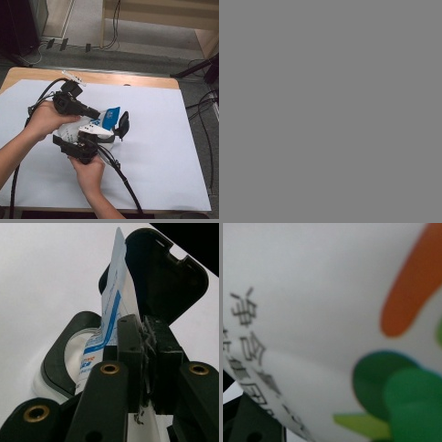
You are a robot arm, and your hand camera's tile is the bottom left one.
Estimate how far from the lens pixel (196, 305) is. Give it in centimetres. 39.5 cm
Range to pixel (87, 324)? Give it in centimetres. 19.6 cm
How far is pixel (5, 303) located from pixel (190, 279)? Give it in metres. 0.202 m
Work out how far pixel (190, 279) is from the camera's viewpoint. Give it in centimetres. 16.6 cm
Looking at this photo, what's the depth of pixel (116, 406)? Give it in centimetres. 6.1 cm
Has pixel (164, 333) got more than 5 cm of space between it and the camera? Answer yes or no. yes
